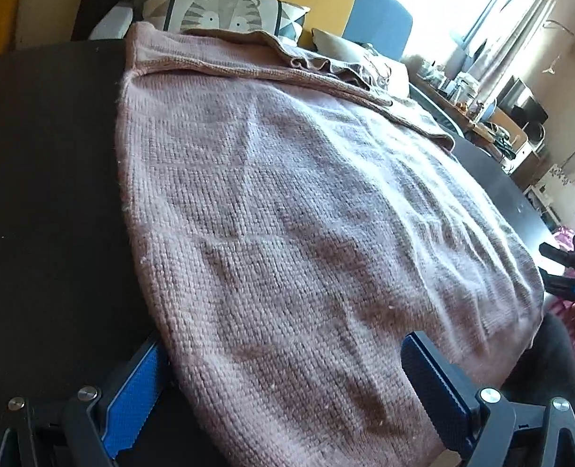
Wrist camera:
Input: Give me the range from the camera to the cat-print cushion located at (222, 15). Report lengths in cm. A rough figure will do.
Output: 66 cm
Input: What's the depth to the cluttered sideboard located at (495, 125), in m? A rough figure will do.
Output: 1.77 m
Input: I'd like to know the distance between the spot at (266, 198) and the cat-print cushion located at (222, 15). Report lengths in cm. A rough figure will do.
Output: 80 cm
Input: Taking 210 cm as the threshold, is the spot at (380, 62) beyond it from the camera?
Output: No
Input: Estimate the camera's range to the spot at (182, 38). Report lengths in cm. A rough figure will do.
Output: 31 cm
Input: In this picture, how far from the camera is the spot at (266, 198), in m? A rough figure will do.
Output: 0.18 m
